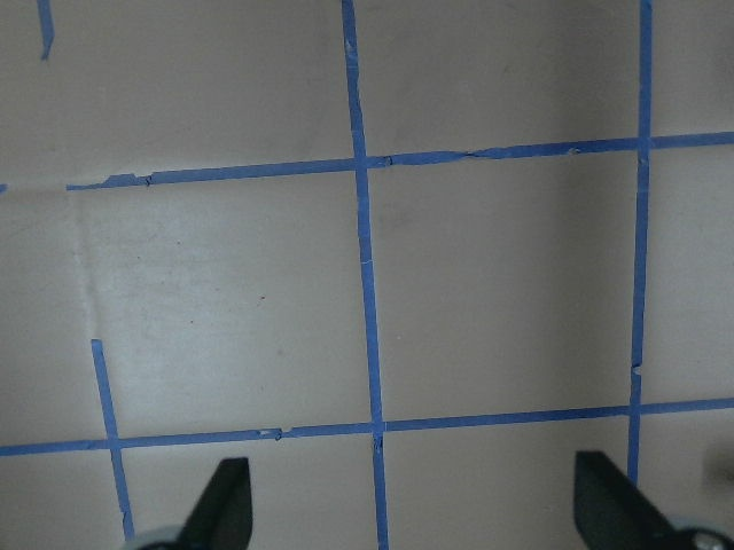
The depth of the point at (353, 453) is fifty centimetres.
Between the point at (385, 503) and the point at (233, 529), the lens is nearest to the point at (233, 529).
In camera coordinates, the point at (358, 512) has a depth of fifty-two centimetres.
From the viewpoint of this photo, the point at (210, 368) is forty-nine centimetres away.
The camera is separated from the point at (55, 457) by fifty centimetres.
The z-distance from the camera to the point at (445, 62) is forty-four centimetres.
